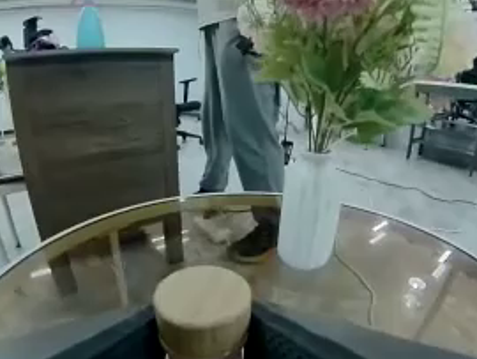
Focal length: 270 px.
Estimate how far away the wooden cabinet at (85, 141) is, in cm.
77.1
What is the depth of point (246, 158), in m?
0.945
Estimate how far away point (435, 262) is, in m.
0.284
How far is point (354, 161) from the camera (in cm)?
215.0
